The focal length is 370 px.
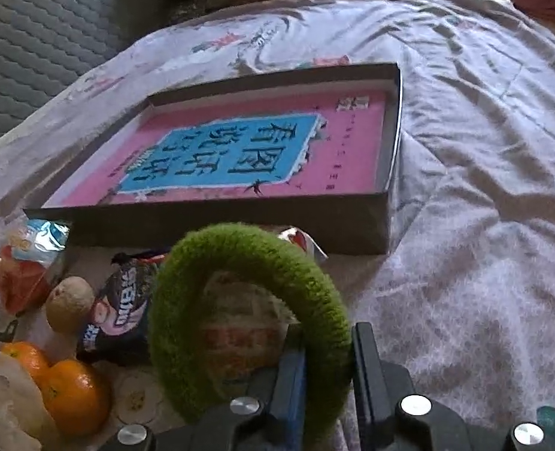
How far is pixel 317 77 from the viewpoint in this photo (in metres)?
0.358

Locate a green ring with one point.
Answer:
(252, 318)

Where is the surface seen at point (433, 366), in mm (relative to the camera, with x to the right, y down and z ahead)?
(60, 55, 127)

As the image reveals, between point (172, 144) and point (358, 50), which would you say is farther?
point (358, 50)

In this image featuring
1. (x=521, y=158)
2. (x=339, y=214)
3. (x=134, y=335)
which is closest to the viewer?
(x=134, y=335)

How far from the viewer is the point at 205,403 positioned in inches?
4.26

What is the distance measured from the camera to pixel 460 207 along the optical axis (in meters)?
0.195

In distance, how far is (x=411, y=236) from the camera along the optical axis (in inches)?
7.36

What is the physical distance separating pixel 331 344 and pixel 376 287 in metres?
0.068

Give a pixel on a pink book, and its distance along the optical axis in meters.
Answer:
(240, 145), 0.310 meters

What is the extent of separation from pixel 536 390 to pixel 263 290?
0.109 m

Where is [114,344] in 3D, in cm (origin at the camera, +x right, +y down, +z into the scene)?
(-7.7, 5.3, 15.2)

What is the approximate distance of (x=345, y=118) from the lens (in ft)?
0.999

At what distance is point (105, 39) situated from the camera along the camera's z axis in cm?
100.8

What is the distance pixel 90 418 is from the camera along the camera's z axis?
0.457ft

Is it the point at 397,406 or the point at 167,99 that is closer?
the point at 397,406

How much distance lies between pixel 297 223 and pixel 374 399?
0.119 metres

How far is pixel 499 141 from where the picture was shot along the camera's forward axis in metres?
0.232

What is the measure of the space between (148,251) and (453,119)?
10.04 inches
